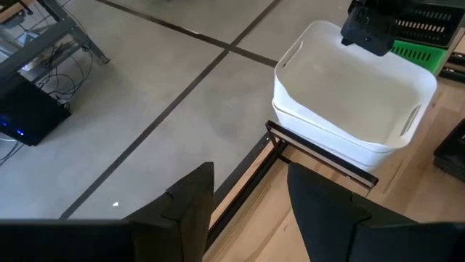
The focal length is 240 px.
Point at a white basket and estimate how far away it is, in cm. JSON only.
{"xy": [352, 97], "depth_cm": 42.0}
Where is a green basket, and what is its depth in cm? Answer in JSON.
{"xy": [426, 57], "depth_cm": 43.0}
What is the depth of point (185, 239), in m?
0.061
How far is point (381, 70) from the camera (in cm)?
38.8
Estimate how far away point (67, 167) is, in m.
2.060
